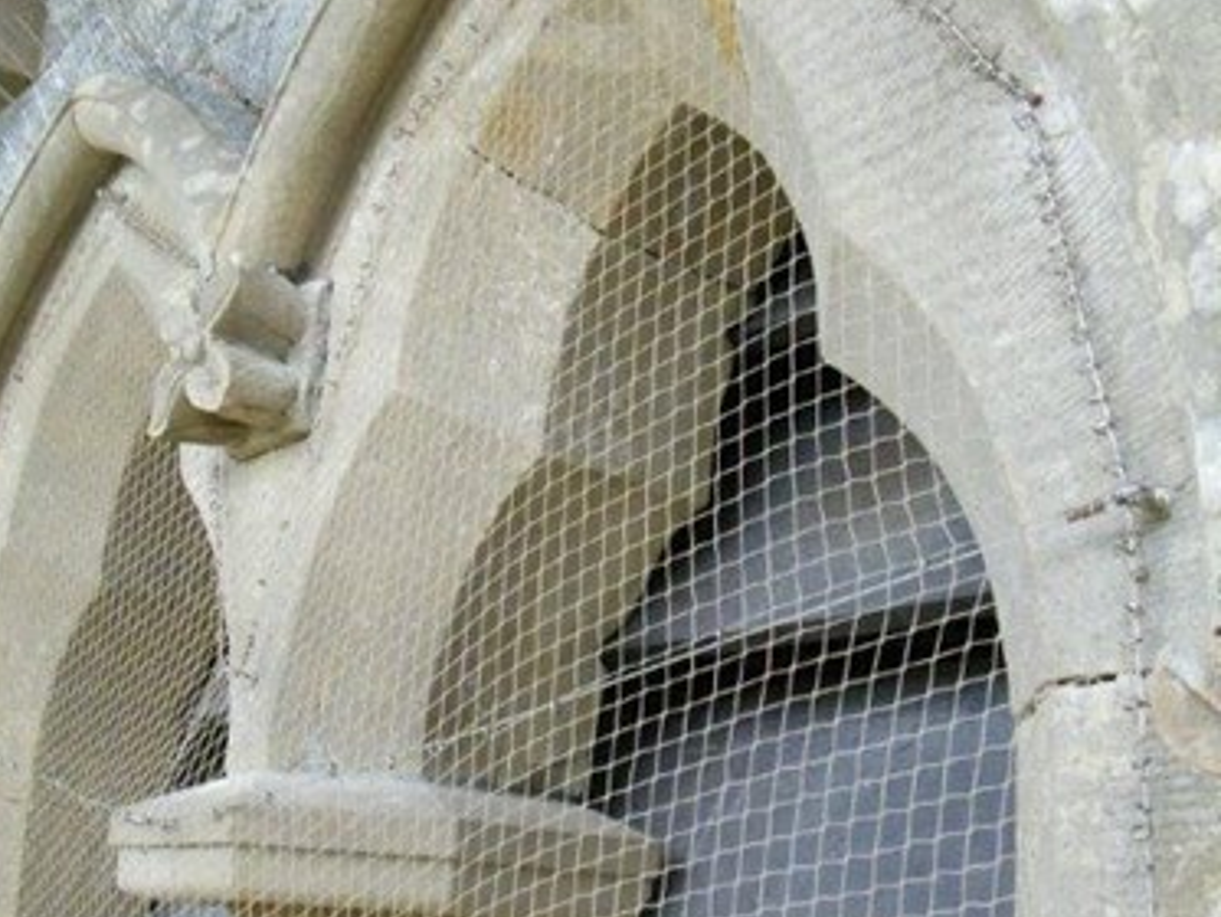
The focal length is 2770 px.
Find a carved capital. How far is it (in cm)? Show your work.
Position in the image: (387, 892)
Endpoints: (119, 866), (636, 912)
Size in the image = sqrt((636 - 119)^2 + (912 - 866)^2) = 519 px
True size: about 41.6 cm
Distance from the camera = focal length * true size / size in the image = 2770 * 41.6 / 519 = 222.0 cm
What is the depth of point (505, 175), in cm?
226.2
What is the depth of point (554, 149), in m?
2.249
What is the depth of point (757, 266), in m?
2.282
